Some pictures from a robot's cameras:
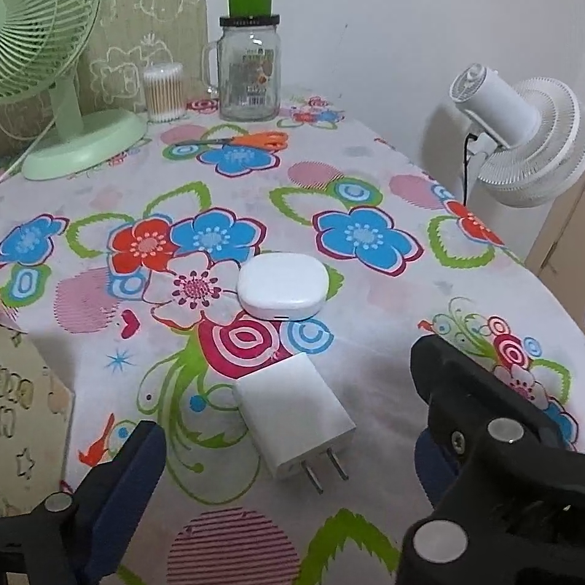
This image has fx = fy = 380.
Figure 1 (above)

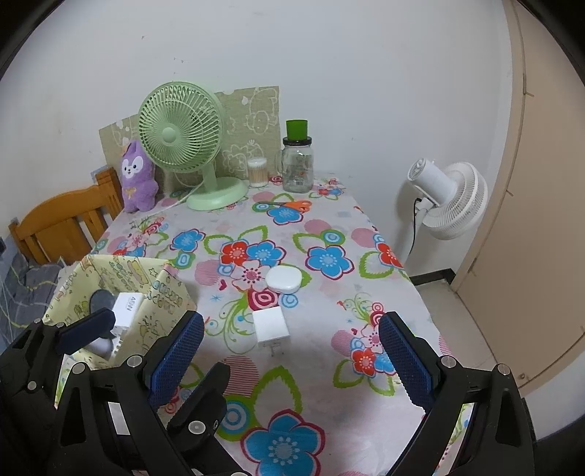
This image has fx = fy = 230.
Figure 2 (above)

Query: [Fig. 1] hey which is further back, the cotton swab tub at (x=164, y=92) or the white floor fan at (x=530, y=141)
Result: the white floor fan
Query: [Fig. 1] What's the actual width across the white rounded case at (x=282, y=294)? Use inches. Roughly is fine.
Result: 2 inches
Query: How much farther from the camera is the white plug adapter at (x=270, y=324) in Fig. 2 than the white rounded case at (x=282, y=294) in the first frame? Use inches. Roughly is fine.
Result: 2 inches
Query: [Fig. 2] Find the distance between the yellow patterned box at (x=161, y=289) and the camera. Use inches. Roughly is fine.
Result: 9 inches
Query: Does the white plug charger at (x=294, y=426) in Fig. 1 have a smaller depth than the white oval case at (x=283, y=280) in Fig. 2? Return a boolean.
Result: true
